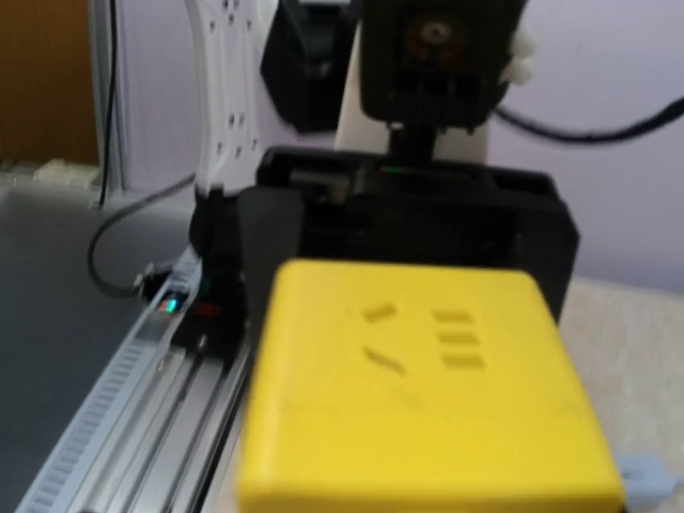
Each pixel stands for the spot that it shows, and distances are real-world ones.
Q1. What is the Euclidean distance between pixel (575, 68) and pixel (367, 462)?
A1. 68.5 cm

Q2. What is the Euclidean distance between pixel (375, 213) and pixel (340, 226)?
A2. 1.2 cm

Q3. What is the Euclidean distance between pixel (538, 185) and pixel (231, 306)?
A3. 45.3 cm

Q4. Give me the range from the camera to pixel (231, 306).
A4. 58.2 cm

Q5. What distance is pixel (538, 185) from the camera at?
A5. 17.3 cm

Q6. Who's closer to the camera, pixel (575, 68) or pixel (367, 462)?
A6. pixel (367, 462)

Q7. Say whether pixel (375, 213) sits closer to the lens than pixel (153, 448) does. (yes/no)
A7. yes

Q8. distance from camera to pixel (340, 226)?
A8. 16.2 cm

